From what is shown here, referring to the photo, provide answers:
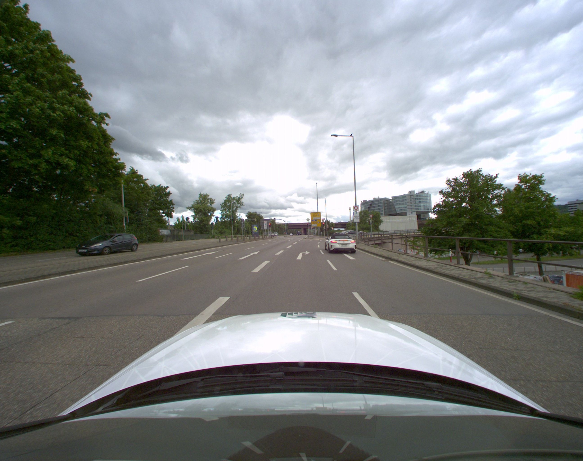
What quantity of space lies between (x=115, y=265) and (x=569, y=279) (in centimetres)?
2860

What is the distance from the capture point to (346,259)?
11.4m

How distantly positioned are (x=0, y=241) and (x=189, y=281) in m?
18.1

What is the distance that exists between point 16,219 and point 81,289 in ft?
53.1

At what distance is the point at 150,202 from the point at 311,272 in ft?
91.9

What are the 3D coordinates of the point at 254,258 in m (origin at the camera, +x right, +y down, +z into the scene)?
(-2.37, 1.62, 12.43)

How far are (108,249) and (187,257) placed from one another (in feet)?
20.9

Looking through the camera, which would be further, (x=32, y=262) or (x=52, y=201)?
(x=52, y=201)

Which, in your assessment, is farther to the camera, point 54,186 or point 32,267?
point 54,186

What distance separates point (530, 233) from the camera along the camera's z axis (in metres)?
26.0

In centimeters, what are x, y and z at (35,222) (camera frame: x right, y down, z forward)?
(-1914, -51, 1603)

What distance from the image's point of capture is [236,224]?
68244mm

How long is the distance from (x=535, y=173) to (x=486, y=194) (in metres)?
6.75

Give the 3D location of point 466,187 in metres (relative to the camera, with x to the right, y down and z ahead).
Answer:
(19.01, -4.60, 24.32)

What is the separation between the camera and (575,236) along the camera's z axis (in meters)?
23.8

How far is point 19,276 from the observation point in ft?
23.5

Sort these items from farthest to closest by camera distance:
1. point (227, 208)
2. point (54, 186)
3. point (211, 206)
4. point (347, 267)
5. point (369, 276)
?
point (227, 208) > point (211, 206) > point (54, 186) > point (347, 267) > point (369, 276)

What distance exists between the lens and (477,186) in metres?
23.9

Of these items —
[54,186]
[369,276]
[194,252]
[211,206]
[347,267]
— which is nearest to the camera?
[369,276]

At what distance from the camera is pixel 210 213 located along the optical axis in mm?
51264

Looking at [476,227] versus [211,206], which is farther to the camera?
[211,206]

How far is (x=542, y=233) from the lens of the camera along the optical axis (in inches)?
1017

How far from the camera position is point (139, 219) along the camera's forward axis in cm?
2672
